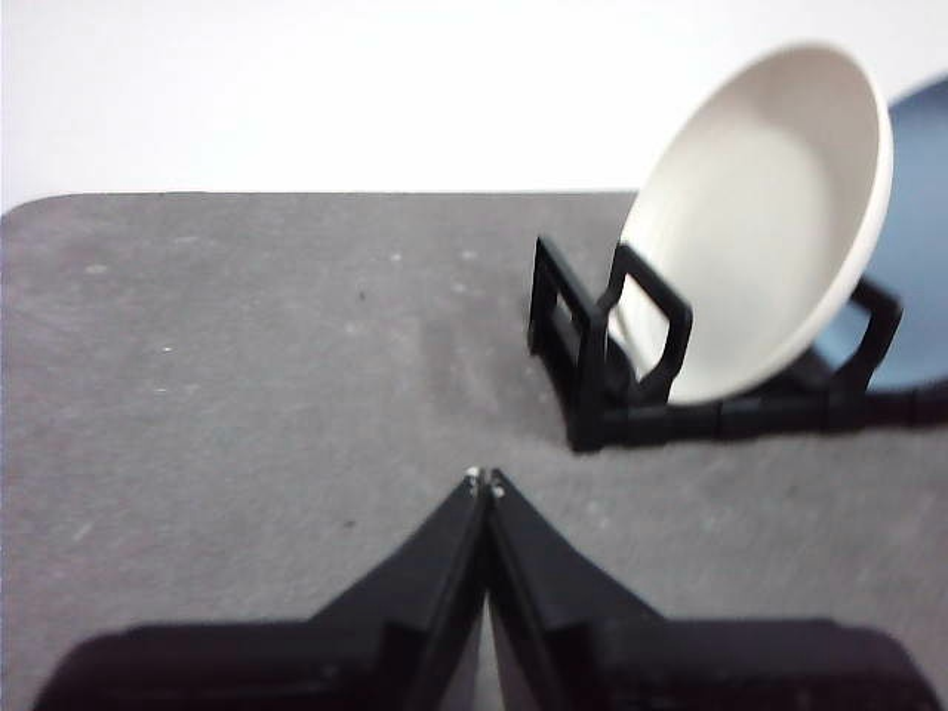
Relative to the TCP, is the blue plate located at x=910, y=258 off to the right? yes
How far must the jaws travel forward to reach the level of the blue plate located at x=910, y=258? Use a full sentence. Along where the gripper points, the separation between its tips and the blue plate located at x=910, y=258 is 30 centimetres.
